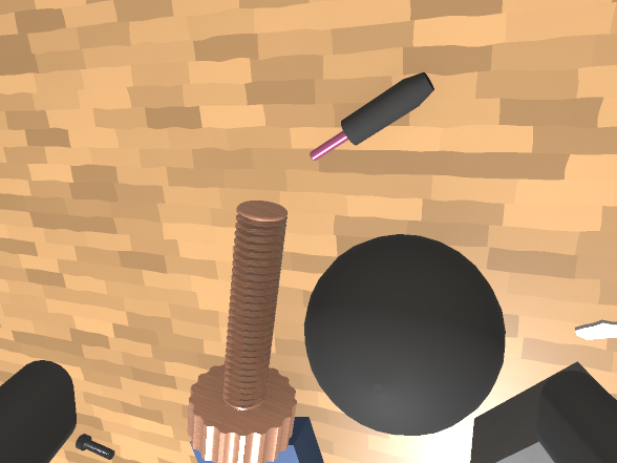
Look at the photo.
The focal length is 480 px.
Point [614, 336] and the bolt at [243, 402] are fifteen centimetres apart.
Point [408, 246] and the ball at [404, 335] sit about three centimetres from each other.
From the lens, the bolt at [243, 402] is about twenty-one centimetres away.
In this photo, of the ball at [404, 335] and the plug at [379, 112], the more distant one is the plug.
